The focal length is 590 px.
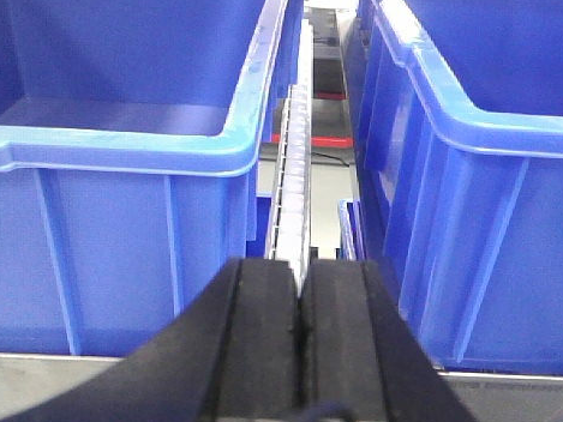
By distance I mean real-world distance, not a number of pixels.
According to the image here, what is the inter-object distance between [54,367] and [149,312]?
0.250 ft

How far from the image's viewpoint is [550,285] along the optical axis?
0.338 meters

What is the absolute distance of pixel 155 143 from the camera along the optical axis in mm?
288

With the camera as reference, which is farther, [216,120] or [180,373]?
[216,120]

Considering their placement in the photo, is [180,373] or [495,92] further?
[495,92]

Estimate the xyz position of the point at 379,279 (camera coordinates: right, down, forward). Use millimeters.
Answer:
(18, 13, 109)

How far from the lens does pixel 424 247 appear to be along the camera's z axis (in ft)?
1.156

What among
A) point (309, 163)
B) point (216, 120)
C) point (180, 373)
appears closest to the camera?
point (180, 373)

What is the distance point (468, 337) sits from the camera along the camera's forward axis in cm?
36.0

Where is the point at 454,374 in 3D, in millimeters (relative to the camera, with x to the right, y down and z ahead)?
(107, 101, 376)

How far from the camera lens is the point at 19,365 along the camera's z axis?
38.0 cm

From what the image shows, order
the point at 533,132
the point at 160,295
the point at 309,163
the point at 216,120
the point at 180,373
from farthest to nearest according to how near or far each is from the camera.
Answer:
1. the point at 216,120
2. the point at 309,163
3. the point at 160,295
4. the point at 533,132
5. the point at 180,373

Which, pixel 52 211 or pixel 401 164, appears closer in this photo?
pixel 52 211

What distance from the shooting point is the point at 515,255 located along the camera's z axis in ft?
1.071

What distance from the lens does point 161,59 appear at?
70.7cm

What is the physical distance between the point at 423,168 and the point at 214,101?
434mm

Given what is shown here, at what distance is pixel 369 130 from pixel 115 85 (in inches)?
12.61

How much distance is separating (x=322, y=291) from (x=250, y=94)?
9.56 inches

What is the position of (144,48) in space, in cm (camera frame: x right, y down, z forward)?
(-16.5, -19.6, 70.5)

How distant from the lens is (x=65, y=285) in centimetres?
34.3

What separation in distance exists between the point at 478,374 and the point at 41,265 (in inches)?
10.56

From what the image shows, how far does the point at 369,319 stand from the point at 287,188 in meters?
0.454

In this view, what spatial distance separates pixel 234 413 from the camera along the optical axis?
7.8 cm
